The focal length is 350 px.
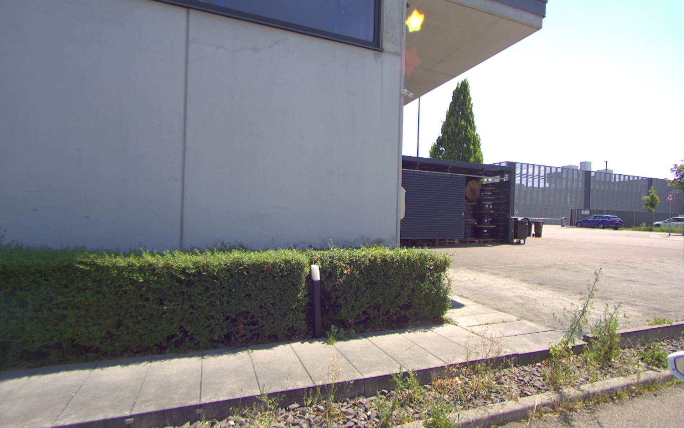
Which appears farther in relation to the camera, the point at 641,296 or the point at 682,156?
the point at 682,156

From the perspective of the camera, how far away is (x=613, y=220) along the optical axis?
117 feet

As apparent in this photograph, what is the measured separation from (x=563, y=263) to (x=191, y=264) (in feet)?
33.3

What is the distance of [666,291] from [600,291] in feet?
4.52

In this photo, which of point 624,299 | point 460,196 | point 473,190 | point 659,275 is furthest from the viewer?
point 473,190

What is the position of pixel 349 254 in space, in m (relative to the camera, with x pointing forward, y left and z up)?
(4.05, -0.06, -0.41)

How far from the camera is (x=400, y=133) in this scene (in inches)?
222

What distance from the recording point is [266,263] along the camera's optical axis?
136 inches

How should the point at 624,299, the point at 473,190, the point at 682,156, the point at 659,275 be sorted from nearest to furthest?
the point at 624,299 → the point at 659,275 → the point at 473,190 → the point at 682,156

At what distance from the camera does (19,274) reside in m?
2.75

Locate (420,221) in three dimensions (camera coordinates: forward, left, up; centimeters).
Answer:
(1503, -325, -20)

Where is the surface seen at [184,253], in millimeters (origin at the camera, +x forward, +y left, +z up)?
(3972, 1821, -398)

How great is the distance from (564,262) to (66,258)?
11256 millimetres

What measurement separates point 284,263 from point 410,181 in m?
11.9

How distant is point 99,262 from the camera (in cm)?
298

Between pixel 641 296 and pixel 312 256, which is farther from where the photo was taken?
pixel 641 296

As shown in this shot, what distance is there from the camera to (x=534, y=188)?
55165mm

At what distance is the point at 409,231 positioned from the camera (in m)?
14.7

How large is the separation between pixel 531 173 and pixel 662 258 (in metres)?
47.9

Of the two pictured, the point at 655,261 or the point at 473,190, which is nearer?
the point at 655,261

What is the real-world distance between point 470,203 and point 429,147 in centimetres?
634

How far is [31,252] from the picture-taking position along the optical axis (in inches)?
142

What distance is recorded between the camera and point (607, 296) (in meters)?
5.92
